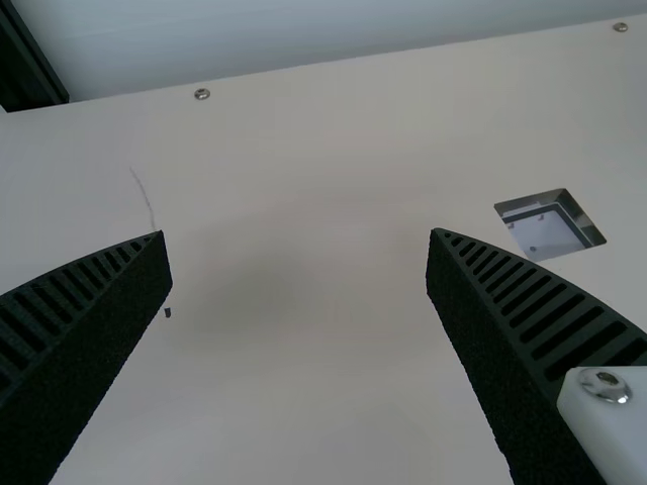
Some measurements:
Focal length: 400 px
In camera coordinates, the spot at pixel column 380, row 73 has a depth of 14.8 inches.
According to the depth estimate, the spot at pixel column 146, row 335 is 9.1 inches from the camera.
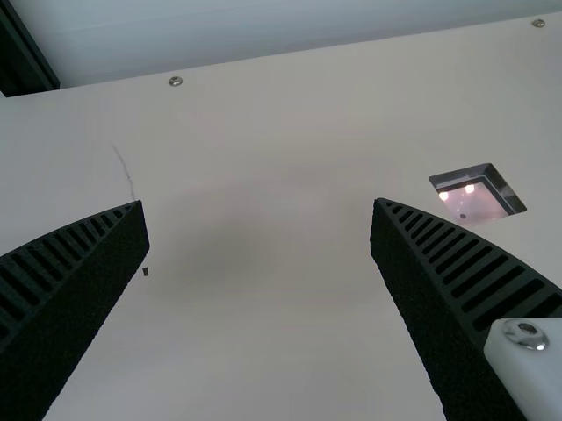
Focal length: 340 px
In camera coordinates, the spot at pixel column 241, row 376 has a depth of 8.1 inches.
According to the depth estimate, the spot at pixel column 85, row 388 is 7.9 inches from the camera.
